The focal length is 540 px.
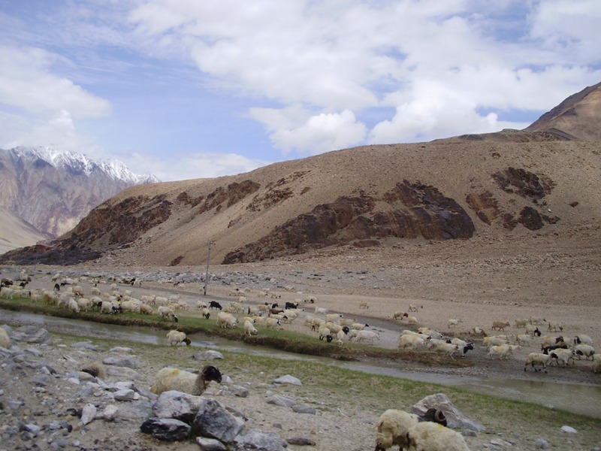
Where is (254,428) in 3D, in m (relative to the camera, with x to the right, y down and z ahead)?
(-0.82, 3.57, 9.47)

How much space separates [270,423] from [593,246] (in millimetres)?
49041

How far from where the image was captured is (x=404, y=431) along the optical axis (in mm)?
8734

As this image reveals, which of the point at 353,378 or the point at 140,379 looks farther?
the point at 353,378

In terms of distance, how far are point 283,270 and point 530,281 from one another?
23.4 m

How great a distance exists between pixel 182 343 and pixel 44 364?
1032cm

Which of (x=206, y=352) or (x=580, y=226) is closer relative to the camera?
(x=206, y=352)

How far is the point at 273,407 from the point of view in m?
11.5

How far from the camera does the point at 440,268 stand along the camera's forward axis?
5003cm

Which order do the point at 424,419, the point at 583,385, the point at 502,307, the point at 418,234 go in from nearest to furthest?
the point at 424,419, the point at 583,385, the point at 502,307, the point at 418,234

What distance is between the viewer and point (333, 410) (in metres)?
12.0

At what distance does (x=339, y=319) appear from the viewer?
1118 inches

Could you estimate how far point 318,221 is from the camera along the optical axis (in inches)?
2697

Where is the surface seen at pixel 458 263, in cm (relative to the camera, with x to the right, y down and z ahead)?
(1511, 362, 5125)

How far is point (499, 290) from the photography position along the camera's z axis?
42406 mm

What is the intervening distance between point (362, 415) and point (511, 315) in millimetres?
24841

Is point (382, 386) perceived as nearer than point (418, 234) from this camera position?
Yes

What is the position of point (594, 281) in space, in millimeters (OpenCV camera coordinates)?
(22634, 4307, 41281)

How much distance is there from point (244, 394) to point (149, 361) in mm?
4799

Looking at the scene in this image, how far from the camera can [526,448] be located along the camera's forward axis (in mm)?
10711

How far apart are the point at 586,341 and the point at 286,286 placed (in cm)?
2589

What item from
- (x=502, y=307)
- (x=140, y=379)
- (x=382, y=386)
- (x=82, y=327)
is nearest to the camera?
(x=140, y=379)

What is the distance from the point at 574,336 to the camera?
2684 cm
